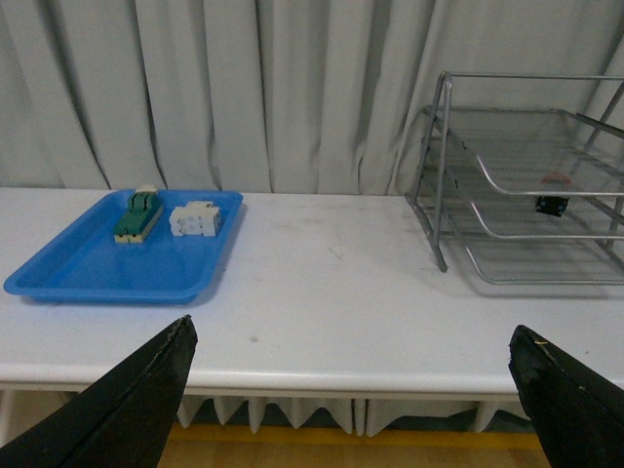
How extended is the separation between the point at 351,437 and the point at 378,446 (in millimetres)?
81

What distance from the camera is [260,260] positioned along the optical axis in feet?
1.985

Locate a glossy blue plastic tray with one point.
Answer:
(108, 268)

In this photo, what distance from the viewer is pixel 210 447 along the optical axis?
3.719 ft

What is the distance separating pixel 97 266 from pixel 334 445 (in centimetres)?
86.3

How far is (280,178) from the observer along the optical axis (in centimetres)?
79.1

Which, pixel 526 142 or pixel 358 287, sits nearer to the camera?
pixel 358 287

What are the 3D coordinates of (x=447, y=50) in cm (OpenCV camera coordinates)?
(21.9, -30.7, 62.6)

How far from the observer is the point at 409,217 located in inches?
29.05

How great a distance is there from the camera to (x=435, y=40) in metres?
0.608

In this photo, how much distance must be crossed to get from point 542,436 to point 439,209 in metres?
0.549

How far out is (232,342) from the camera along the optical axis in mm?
456

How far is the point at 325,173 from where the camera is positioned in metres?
0.774

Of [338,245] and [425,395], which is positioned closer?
[425,395]

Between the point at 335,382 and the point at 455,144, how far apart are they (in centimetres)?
36.0

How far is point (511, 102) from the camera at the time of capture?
653 millimetres

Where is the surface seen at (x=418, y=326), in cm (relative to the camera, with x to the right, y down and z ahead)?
(13.4, 10.8, 48.5)

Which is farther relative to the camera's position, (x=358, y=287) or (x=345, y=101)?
(x=345, y=101)
